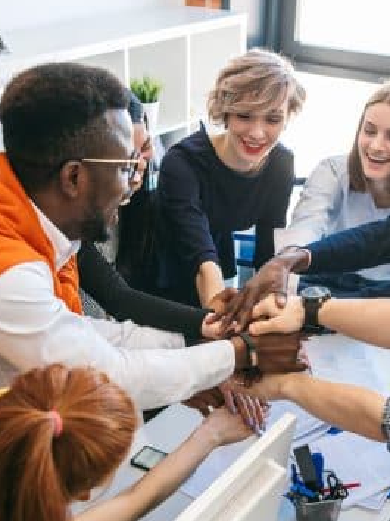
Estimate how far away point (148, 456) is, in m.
1.750
